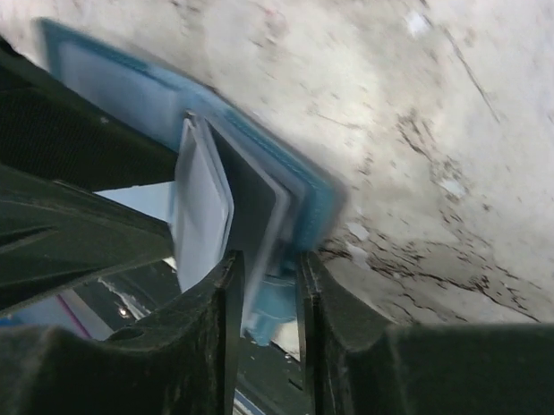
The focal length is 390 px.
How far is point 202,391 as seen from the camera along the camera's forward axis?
7.5 cm

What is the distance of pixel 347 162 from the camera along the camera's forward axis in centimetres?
13.1

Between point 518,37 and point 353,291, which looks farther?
point 353,291

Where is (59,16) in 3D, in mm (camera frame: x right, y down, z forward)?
(-128, -112, 230)

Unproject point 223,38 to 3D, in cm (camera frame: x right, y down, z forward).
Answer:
(-2.1, -6.5, 15.0)

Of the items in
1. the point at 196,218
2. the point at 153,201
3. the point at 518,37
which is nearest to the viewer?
the point at 518,37

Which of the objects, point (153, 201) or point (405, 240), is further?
point (153, 201)

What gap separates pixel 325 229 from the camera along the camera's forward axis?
0.15m

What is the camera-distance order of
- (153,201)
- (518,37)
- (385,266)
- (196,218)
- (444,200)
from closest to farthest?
1. (518,37)
2. (444,200)
3. (385,266)
4. (196,218)
5. (153,201)

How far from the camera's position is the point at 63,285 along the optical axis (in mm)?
136

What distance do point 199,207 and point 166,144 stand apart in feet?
0.14

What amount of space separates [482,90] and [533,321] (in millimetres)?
66

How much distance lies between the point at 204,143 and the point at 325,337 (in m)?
0.10

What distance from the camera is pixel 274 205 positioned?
0.454 feet

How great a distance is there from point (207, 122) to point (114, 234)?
2.17 inches

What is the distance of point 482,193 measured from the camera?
10.5cm

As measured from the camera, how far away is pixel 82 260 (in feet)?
0.45

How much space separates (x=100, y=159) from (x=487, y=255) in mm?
150

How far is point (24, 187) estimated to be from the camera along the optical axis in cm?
11.7

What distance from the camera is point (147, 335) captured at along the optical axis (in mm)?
71

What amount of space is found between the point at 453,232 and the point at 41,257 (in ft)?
0.44

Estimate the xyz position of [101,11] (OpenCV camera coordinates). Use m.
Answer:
(-0.089, -0.100, 0.199)

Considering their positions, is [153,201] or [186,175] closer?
[186,175]
